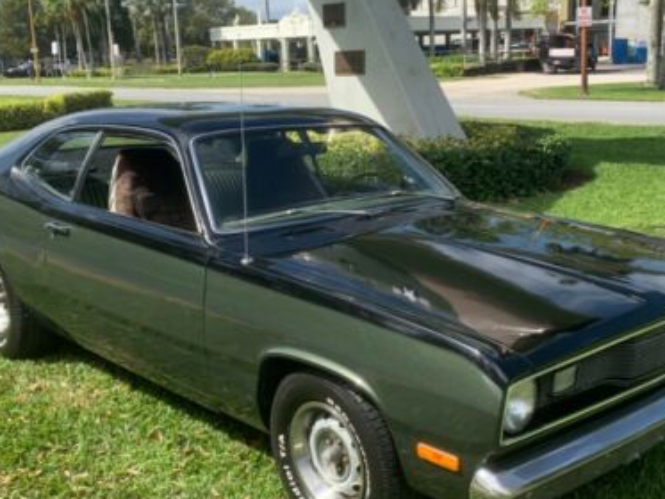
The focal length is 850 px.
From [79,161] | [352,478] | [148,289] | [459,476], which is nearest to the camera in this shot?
[459,476]

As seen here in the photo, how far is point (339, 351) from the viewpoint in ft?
9.55

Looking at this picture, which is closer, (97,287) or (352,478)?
(352,478)

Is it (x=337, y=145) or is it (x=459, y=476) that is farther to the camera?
(x=337, y=145)

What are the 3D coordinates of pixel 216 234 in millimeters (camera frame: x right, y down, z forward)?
(-473, -62, 3546)

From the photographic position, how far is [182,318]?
358 centimetres

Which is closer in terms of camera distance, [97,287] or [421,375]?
[421,375]

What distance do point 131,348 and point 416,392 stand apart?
1761mm

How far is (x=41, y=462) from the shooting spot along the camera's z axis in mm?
3904

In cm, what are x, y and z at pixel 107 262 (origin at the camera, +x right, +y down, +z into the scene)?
(-102, 6, 398)

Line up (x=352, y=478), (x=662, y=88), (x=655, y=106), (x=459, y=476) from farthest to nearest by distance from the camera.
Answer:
(x=662, y=88) > (x=655, y=106) > (x=352, y=478) > (x=459, y=476)

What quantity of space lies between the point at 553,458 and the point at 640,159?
33.9ft

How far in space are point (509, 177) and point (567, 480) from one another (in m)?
7.24

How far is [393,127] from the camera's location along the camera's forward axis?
1052 centimetres

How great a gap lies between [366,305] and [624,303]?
3.01ft

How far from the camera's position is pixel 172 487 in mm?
3639

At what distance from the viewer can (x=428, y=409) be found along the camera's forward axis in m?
2.67

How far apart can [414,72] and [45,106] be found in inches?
587

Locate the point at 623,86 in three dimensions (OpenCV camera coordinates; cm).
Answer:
(1115, -626, 3200)

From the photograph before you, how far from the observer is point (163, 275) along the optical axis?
3.67 metres

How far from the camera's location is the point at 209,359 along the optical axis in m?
3.48

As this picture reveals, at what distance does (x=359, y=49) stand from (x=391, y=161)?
634 cm

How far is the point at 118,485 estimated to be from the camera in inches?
145
